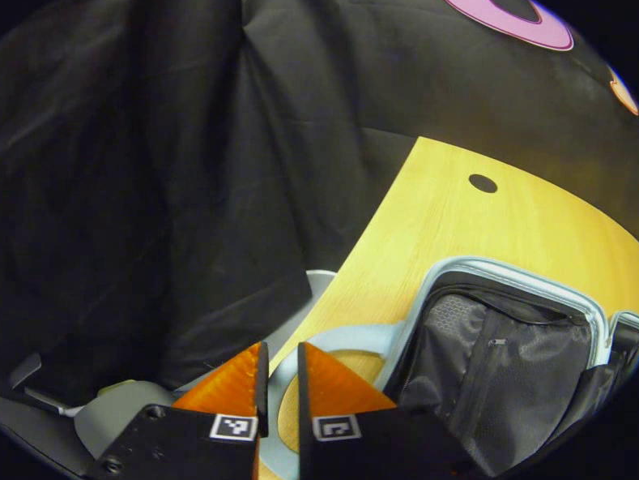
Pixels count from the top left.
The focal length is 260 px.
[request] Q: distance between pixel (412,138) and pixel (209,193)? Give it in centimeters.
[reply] 46.8 centimeters
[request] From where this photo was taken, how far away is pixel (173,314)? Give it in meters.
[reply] 0.561 meters
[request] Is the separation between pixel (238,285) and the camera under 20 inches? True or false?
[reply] false
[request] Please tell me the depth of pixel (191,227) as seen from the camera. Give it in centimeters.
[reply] 52.9 centimeters
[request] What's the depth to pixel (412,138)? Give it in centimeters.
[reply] 49.8 centimeters
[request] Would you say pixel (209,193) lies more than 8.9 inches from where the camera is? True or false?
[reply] true
